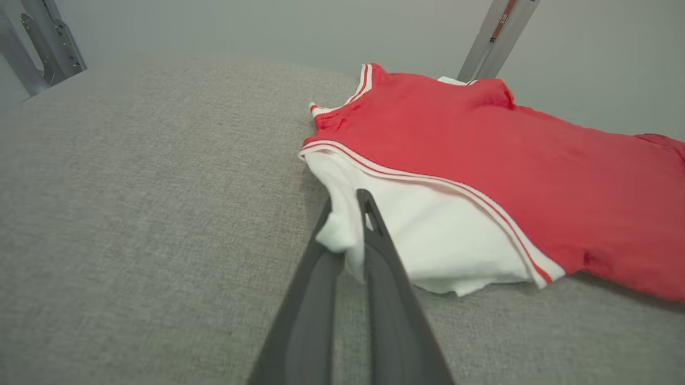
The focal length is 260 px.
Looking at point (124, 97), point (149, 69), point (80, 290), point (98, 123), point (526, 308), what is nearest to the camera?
point (80, 290)

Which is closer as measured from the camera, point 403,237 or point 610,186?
point 403,237

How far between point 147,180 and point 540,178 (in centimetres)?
26.2

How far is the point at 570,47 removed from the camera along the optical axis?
0.508m

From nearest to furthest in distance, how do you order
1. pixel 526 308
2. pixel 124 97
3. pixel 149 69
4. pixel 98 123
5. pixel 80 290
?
1. pixel 80 290
2. pixel 526 308
3. pixel 98 123
4. pixel 124 97
5. pixel 149 69

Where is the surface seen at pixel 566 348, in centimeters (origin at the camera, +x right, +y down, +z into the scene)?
(11.1, 8.2, 12.2)

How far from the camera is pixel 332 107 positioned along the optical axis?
242 millimetres

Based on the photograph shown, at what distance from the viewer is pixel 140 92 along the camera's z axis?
0.222m

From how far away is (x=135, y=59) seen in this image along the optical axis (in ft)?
0.896

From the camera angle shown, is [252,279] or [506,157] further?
[506,157]

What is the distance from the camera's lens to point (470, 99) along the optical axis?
0.251 meters

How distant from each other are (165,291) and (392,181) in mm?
126

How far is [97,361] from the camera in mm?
94

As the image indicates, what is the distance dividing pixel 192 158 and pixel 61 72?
0.898 metres

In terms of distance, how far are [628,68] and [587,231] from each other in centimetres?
63.7

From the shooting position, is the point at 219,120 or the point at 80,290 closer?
the point at 80,290

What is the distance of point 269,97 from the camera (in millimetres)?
240

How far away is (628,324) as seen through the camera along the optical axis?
0.135 meters

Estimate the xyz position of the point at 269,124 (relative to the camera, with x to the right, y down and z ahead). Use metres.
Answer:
(-0.058, -0.047, 0.209)

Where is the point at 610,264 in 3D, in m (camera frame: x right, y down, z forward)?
(0.156, 0.048, 0.144)

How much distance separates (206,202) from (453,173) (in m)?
0.153

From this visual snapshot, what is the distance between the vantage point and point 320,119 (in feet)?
0.658
